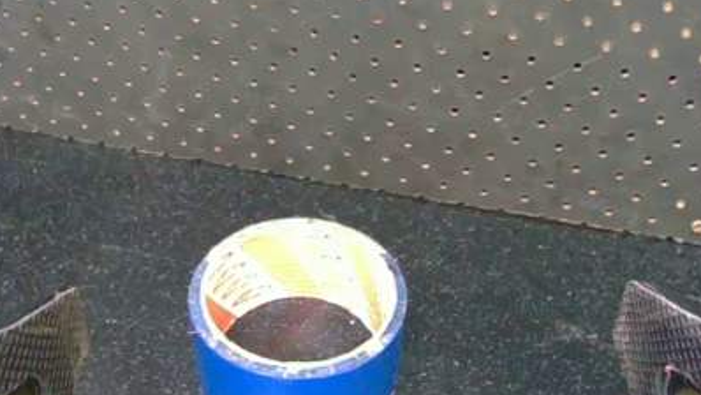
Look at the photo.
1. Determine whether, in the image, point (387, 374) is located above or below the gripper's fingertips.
Below
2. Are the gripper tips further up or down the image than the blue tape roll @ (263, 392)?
Up
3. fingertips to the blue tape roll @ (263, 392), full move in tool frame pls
Left 3.5 cm / down 11.8 cm / forward 6.6 cm
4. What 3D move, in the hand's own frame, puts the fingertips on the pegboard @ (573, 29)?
Right 11.7 cm / down 3.4 cm / forward 23.1 cm
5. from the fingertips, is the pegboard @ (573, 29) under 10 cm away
No
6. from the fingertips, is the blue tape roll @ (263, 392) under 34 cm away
Yes
